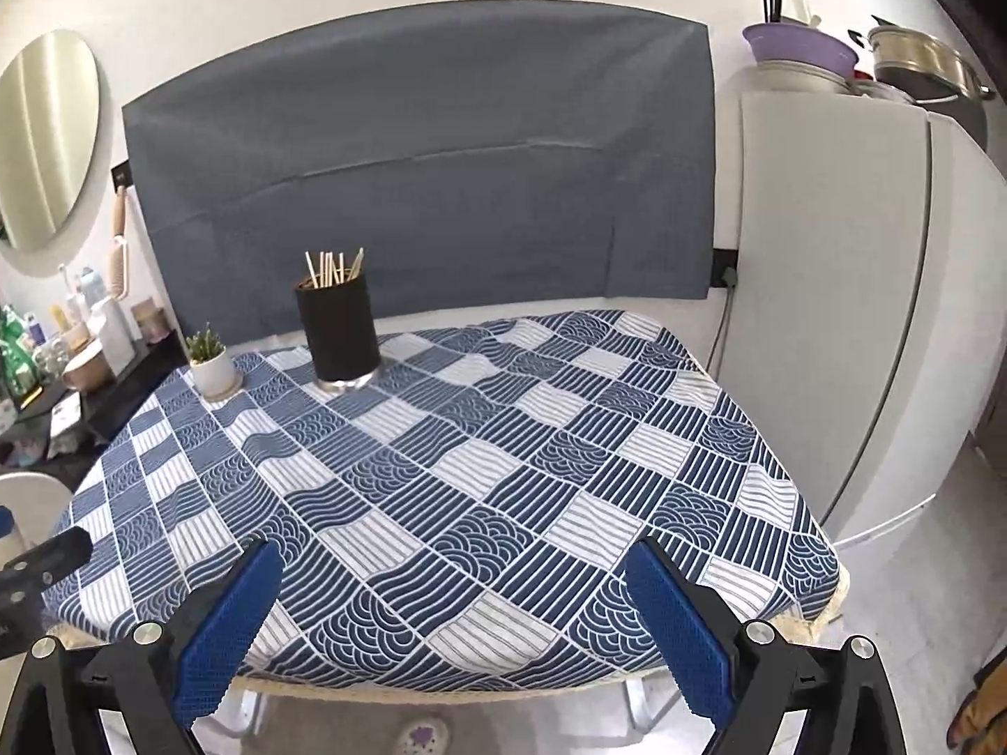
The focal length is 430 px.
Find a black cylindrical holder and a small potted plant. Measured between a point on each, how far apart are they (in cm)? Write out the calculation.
Black cylindrical holder: pixel (338, 325), depth ≈ 57.9 cm
Small potted plant: pixel (214, 372), depth ≈ 63.0 cm
Gap across the image ≈ 23.8 cm
Depth gap = 63.0 − 57.9 = 5.1 cm
Distance = √(gap across the image² + depth gap²) = √(23.8² + 5.1²) = 24.3 cm
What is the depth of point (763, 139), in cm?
50.7
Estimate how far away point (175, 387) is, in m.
0.727
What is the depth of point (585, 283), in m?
0.781
